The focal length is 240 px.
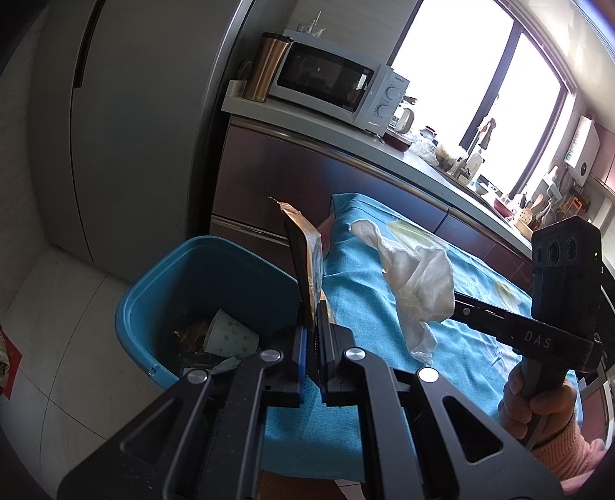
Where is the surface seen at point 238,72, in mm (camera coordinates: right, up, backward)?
(-194, 480, -493)

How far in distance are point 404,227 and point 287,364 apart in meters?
0.417

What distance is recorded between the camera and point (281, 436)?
12.8 centimetres

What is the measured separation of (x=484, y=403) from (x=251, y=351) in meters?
0.345

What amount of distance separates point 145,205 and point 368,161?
648 millimetres

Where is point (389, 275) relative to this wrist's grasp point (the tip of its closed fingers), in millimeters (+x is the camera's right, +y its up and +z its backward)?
(47, 19, -3)

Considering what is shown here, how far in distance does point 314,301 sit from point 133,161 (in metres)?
0.660

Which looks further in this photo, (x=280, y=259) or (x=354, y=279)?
(x=280, y=259)

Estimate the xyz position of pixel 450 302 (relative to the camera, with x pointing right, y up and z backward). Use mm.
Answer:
(85, -32, -122)

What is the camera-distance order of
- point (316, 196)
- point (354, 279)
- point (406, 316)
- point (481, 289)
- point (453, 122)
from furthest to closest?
1. point (453, 122)
2. point (316, 196)
3. point (481, 289)
4. point (354, 279)
5. point (406, 316)

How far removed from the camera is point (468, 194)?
1.035 metres

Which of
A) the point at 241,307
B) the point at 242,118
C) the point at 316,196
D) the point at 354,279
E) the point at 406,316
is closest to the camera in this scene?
the point at 406,316

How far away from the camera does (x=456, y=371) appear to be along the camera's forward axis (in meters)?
0.214

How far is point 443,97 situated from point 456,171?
448 mm

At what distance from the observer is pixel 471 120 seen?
1022mm

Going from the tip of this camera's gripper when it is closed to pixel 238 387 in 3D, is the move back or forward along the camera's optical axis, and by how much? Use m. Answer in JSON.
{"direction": "back", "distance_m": 0.069}

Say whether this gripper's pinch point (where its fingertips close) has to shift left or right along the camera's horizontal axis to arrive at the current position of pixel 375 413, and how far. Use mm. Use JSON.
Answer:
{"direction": "right", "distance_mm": 18}

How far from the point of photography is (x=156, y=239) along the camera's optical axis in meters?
0.641

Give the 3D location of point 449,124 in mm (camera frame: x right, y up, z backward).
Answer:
(819, 727, -1067)

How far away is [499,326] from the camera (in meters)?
0.102

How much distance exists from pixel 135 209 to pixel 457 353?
0.830m

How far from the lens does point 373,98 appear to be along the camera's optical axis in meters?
0.602

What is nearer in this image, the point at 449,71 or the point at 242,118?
the point at 242,118

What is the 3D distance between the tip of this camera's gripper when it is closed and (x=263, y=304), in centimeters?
21.9

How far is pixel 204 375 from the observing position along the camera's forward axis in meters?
0.066

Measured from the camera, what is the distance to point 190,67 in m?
0.350

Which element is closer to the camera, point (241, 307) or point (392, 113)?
point (241, 307)
